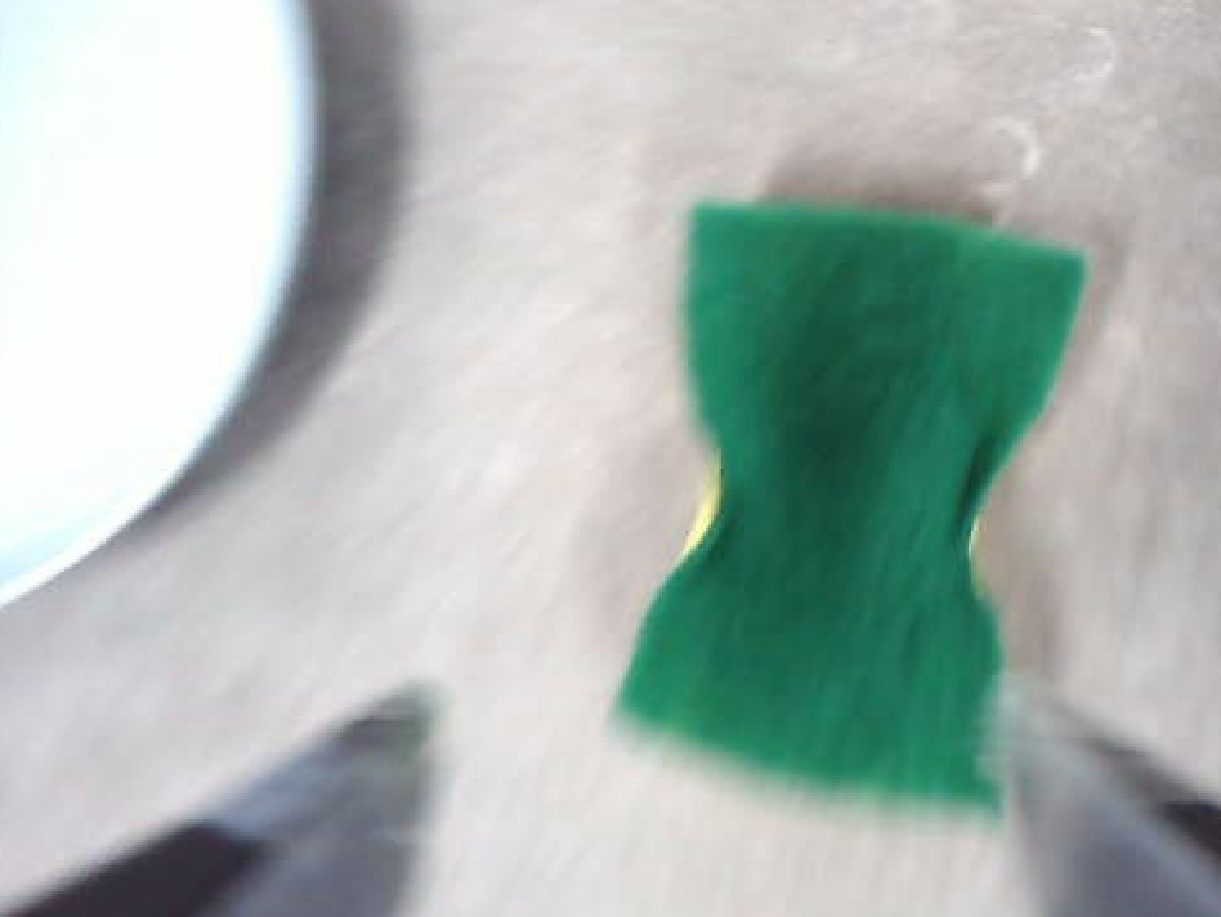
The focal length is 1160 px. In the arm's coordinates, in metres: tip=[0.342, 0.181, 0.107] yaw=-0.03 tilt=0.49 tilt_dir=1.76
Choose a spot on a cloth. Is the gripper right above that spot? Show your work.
Cloth: at (851, 506)
Where the gripper would land: (761, 680)
Offset right in the picture: about 0.015 m
Offset up in the picture: about 0.028 m
Picture right, in the arm's axes = (cos(yaw), sin(yaw)) = (cos(-0.03), sin(-0.03)) = (1.000, -0.030)
Picture up, in the arm's axes = (-sin(yaw), cos(yaw)) = (0.030, 1.000)
Move = offset right * picture right + offset up * picture up = 0.015 * (1.000, -0.030) + 0.028 * (0.030, 1.000) = (0.016, 0.028) m
Goal = tip + move = (0.342, 0.181) + (0.016, 0.028) = (0.358, 0.209) m
Distance to move = sqrt(0.016^2 + 0.028^2) = 0.032 m
Lined up (within 0.02 m)? 0.032 >= 0.02, so no
